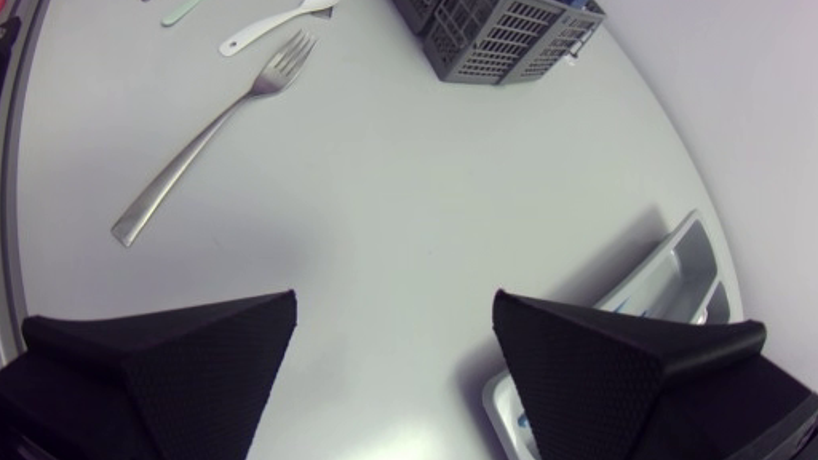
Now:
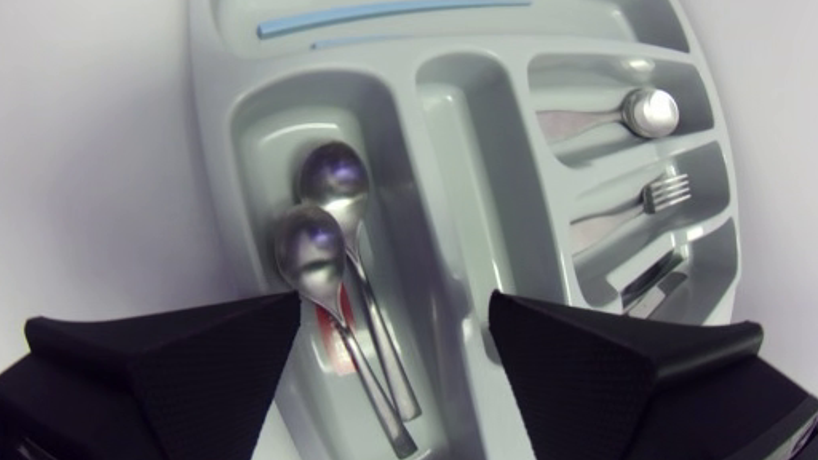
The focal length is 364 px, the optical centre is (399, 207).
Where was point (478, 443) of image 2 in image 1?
out of view
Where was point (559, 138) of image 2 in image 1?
hidden
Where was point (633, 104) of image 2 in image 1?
hidden
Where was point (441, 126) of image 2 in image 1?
hidden
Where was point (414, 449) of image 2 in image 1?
out of view
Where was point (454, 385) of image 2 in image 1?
out of view
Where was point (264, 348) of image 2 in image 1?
on the gripper
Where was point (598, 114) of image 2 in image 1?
hidden
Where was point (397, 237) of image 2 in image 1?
out of view
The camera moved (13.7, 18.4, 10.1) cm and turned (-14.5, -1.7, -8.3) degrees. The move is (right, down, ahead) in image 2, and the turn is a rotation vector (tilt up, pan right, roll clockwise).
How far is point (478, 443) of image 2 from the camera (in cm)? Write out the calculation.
In image 1: out of view, so can't triangulate
Depth ~ 12.4 cm
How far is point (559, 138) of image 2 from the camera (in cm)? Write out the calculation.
In image 1: hidden, so can't triangulate
Depth ~ 20.0 cm
